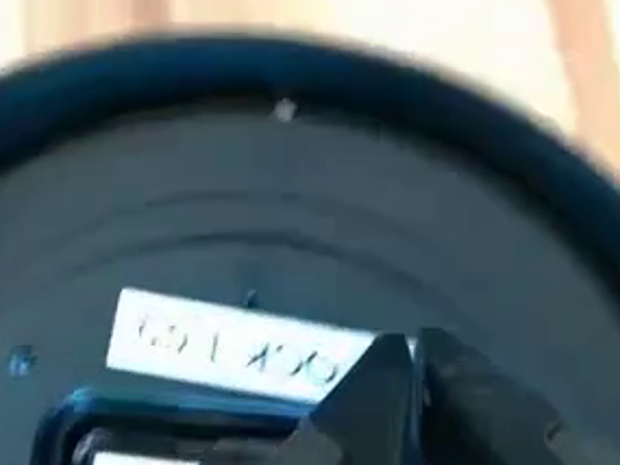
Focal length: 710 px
Which has the lower depth value, point [481, 392] or point [464, 31]?
Answer:
Point [481, 392]
So how far away from us is point [536, 413] in this picture? No need to be exact.
Answer:
7 cm
What's the depth to point [75, 335]? No need to be exact.
Answer:
14 cm
